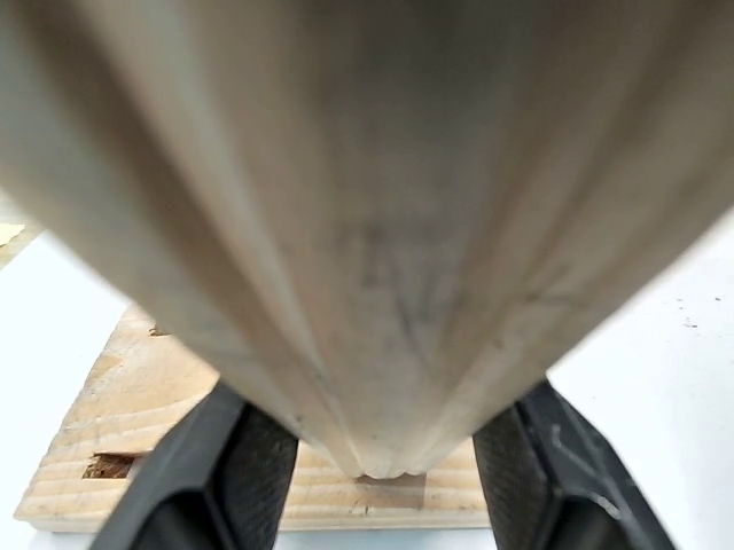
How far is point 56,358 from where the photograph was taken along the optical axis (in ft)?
0.769

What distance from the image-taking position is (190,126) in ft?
0.126

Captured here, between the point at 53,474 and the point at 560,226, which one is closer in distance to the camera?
the point at 560,226

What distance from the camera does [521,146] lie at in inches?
1.50

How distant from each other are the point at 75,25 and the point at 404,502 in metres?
0.128

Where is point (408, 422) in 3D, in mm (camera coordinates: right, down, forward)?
(6, 24, 69)

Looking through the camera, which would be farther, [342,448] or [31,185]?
[342,448]

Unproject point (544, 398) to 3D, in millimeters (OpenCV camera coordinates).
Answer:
(31, 18, 65)

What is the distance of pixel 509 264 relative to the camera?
1.83 inches

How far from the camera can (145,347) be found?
0.578 ft

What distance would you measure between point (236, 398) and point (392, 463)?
42 millimetres

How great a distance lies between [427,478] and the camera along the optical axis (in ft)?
0.385

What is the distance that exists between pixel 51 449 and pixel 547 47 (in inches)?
8.36

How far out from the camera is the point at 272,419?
69 millimetres

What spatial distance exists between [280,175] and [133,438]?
156 millimetres

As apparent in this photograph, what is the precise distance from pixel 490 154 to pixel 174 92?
3.5 cm

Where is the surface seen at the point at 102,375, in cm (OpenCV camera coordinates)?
(-13.3, 3.5, 16.8)

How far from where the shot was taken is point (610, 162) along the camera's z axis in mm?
38

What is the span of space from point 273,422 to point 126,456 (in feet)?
0.382

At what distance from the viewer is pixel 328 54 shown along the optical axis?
35 millimetres

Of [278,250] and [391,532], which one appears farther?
[391,532]

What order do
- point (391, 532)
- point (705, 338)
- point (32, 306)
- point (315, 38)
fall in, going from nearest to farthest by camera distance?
point (315, 38)
point (391, 532)
point (705, 338)
point (32, 306)

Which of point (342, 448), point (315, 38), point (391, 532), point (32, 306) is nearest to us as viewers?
point (315, 38)
